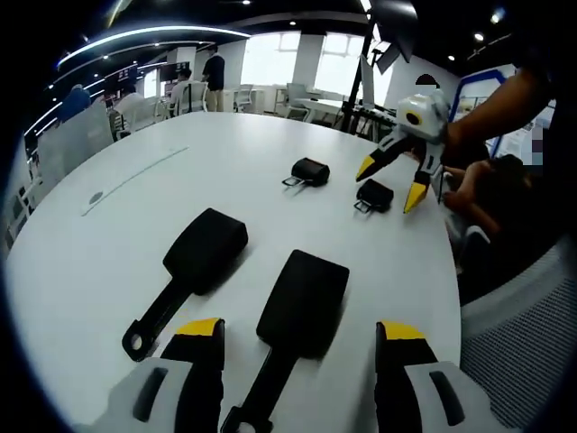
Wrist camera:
### From this vantage point, how far off is the surface at column 206, row 116 in millimetres?
649mm

### Is the surface at column 408, row 250 nearer to the point the photo was taken from than the surface at column 263, row 256? True or false?
false

### What's the depth of the surface at column 313, row 73 in this frame in millimetres?
2921mm

